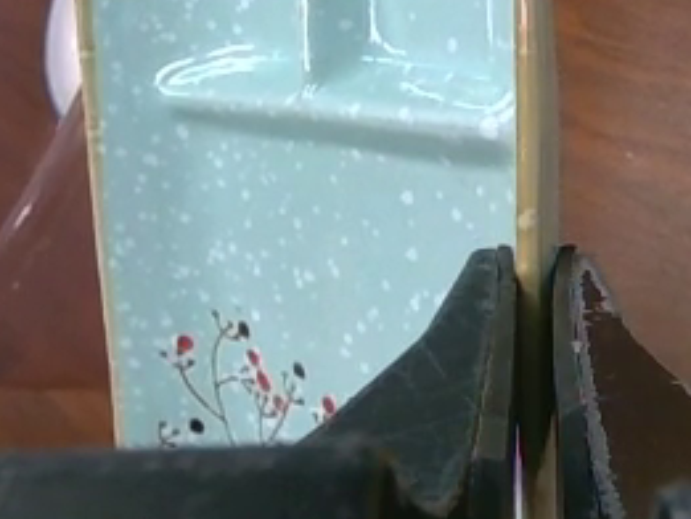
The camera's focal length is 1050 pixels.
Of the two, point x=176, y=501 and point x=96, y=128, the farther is point x=96, y=128.
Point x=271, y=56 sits 199 mm from the camera.
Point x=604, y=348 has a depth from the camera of 101 mm.
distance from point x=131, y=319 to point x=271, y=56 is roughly 68 mm
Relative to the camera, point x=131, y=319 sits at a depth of 234 mm.
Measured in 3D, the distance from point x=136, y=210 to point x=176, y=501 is 197 mm.
